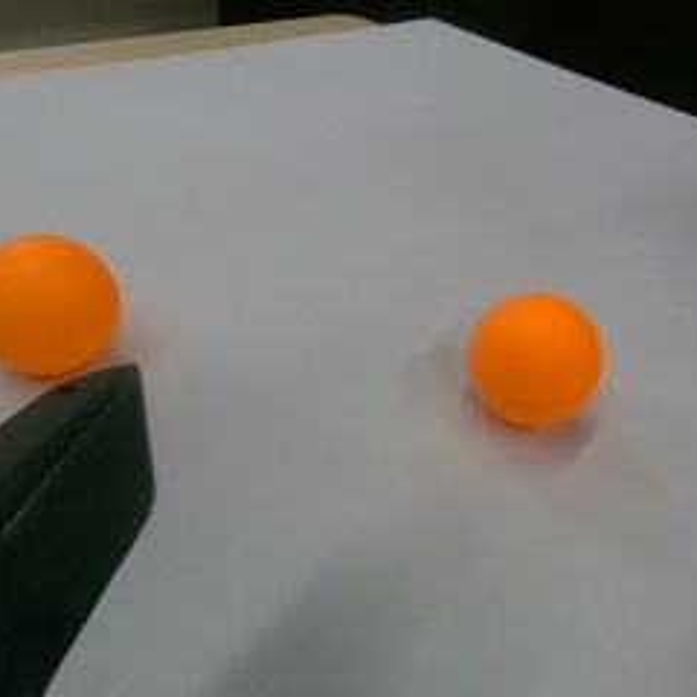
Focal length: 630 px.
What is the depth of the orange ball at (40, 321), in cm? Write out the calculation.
Physical size ≈ 3.8 cm
Edges: (40, 233), (40, 373)
Size in pixels = 373 - 233 = 140 px
Depth = focal length * physical size / size in pixels = 630 * 3.8 / 140 = 17.1 cm
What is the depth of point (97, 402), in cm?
7.0
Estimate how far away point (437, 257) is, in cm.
26.3
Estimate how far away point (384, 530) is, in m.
0.16
